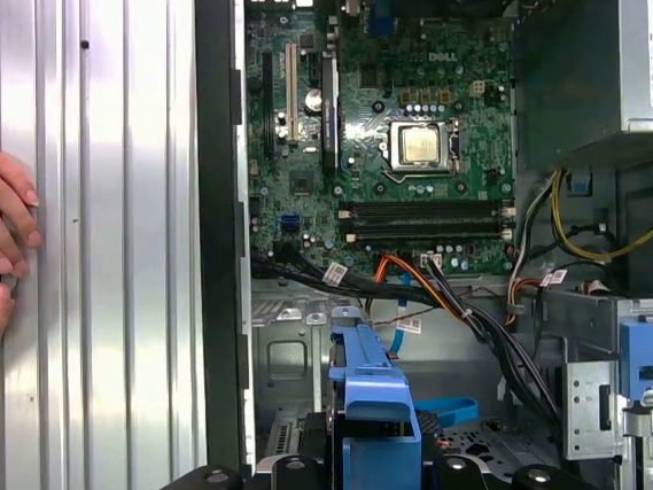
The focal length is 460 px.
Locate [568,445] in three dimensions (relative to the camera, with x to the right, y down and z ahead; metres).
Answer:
(0.152, 0.126, 0.275)

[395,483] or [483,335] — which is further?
[483,335]

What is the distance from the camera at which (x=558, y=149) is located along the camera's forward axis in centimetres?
36.1

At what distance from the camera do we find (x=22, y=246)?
43.0 centimetres

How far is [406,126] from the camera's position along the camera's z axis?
1.387 ft

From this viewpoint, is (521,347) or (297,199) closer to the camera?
(521,347)

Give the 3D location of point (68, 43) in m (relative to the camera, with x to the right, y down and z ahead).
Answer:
(-0.246, -0.193, 0.443)

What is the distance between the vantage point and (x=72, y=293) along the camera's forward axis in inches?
17.07

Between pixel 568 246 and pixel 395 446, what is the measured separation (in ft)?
1.107

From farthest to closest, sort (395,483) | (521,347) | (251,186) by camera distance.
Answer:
(251,186)
(521,347)
(395,483)

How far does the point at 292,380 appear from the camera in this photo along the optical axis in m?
0.430

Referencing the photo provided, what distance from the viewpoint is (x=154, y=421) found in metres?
0.431

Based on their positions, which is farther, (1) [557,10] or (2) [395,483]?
(1) [557,10]

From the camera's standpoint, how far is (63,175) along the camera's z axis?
43.7 cm

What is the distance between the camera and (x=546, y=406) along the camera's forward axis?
313mm

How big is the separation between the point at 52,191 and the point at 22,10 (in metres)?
0.173

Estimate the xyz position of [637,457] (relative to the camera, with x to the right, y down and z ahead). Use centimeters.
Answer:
(19.8, 13.5, 27.7)

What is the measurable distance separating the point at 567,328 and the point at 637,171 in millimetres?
183

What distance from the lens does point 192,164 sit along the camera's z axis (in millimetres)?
442

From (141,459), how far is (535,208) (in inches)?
17.45

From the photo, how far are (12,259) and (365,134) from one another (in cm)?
34.1

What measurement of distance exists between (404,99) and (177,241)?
253 mm

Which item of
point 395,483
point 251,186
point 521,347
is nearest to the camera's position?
point 395,483
